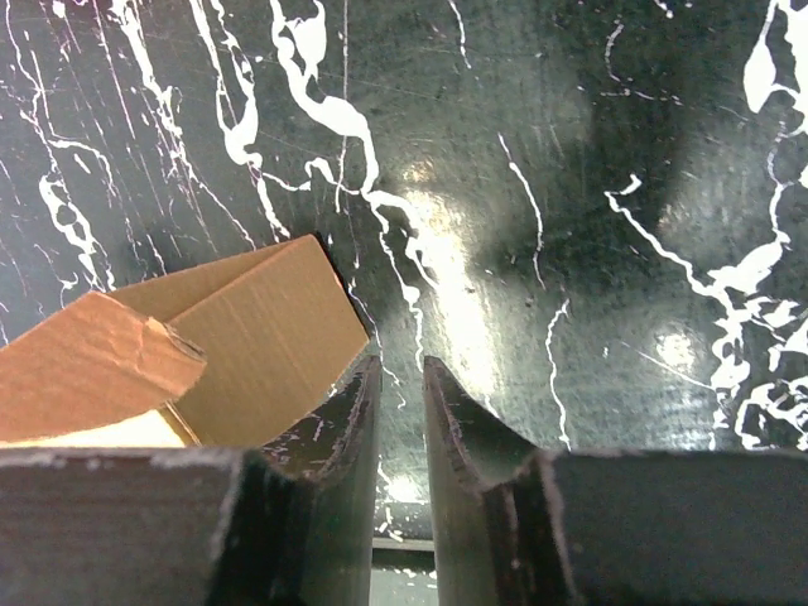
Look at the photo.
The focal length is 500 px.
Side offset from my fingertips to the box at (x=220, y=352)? Left by 2.1 inches
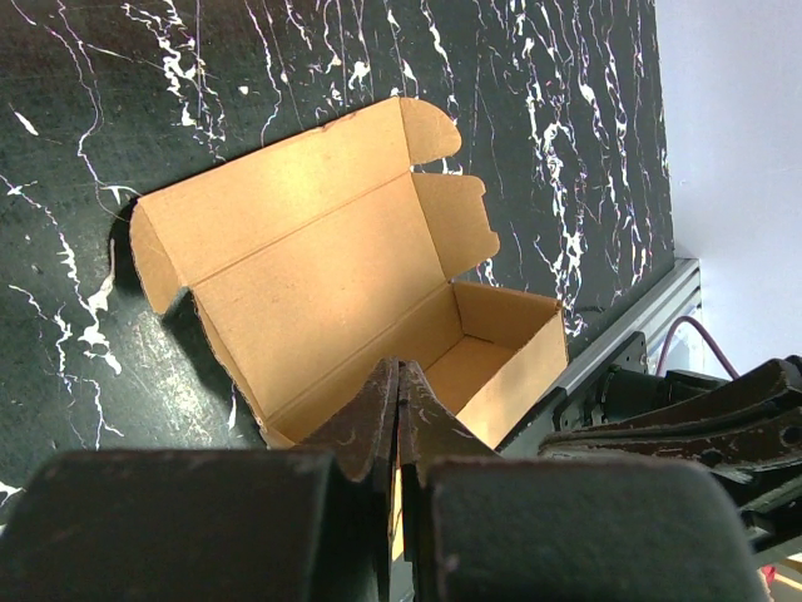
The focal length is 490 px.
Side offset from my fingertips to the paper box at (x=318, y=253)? Left by 2.0 inches
